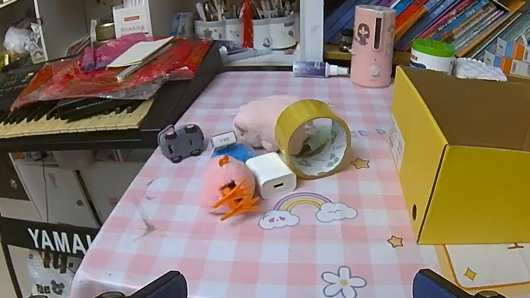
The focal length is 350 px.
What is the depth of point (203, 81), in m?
0.68
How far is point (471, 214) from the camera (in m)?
0.31
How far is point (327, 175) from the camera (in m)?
0.44
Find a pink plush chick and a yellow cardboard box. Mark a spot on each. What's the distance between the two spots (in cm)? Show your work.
Pink plush chick: pixel (228, 184), depth ≈ 35.8 cm
Yellow cardboard box: pixel (494, 163), depth ≈ 27.6 cm
Gap in the image plane ≈ 24.9 cm
Depth gap = 35.8 − 27.6 = 8.2 cm
Distance = √(gap in the image plane² + depth gap²) = √(24.9² + 8.2²) = 26.2 cm
